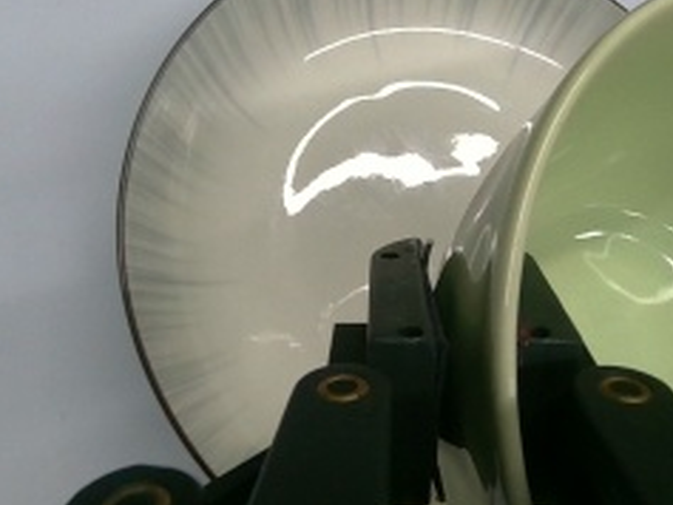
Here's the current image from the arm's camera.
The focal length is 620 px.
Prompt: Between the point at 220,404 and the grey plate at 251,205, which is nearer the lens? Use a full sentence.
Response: For the grey plate at 251,205 versus the point at 220,404, closer to the camera is the point at 220,404.

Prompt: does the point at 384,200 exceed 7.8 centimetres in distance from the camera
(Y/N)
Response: Y

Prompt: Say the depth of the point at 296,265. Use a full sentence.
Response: Measured from the camera, the point at 296,265 is 16.8 centimetres away.

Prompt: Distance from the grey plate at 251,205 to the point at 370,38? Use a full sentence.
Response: Measured point to point, the point at 370,38 and the grey plate at 251,205 are 6.5 centimetres apart.

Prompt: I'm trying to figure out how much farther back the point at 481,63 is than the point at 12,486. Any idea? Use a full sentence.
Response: Relative to the camera, the point at 481,63 is deeper than the point at 12,486 by 5.0 centimetres.

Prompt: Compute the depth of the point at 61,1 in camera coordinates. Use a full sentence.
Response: The point at 61,1 appears at a camera distance of 18.1 centimetres.

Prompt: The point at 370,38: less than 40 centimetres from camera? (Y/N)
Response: Y

